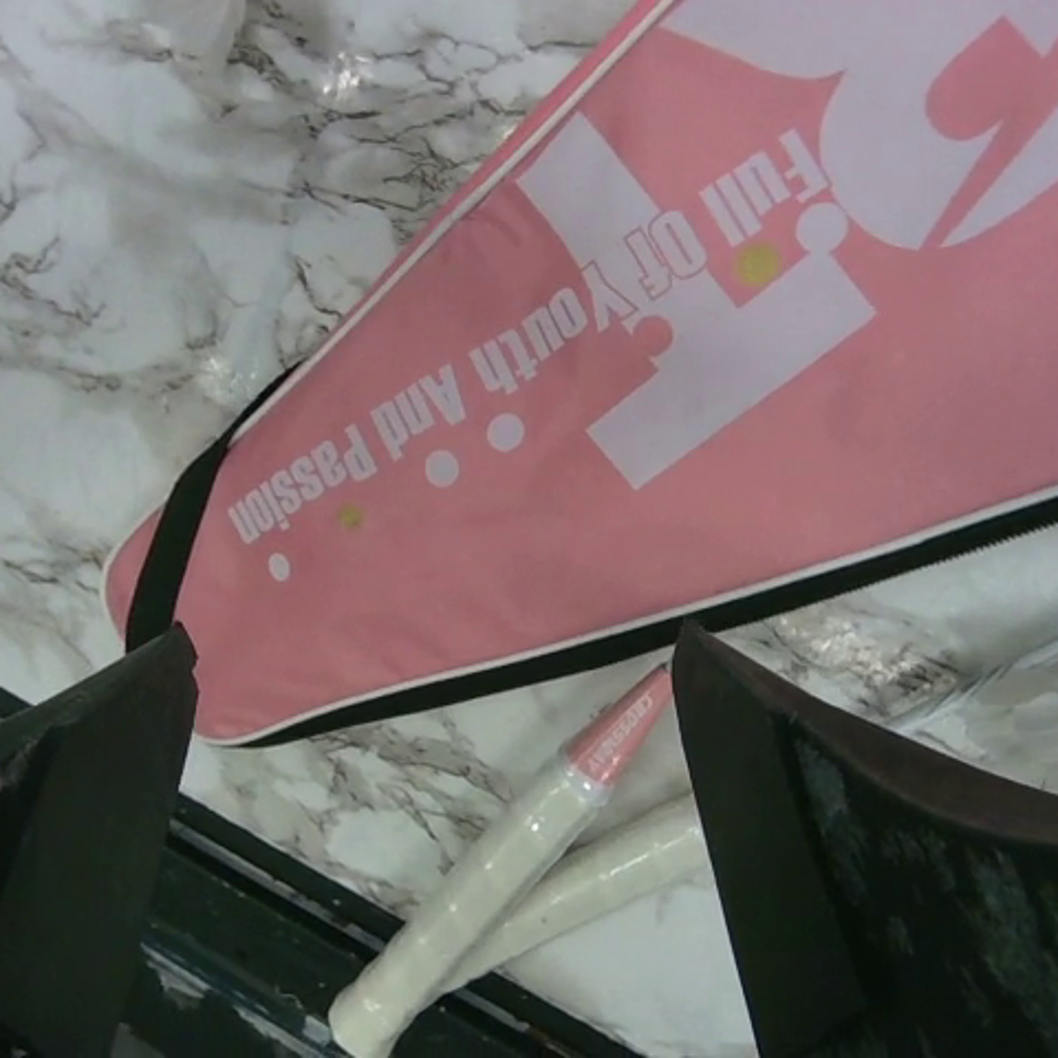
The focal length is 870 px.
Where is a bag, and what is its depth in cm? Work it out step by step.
Location: (796, 298)
Edges: (570, 78), (731, 623)
Span in the image = √((731 − 570)² + (623 − 78)²) = 568 px
True span ≈ 16.9 cm
Distance = focal length × true span ÷ span in the image = 870 × 16.9 ÷ 568 = 25.9 cm
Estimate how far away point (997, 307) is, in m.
0.22
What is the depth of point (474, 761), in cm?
35.0
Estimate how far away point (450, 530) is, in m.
0.28
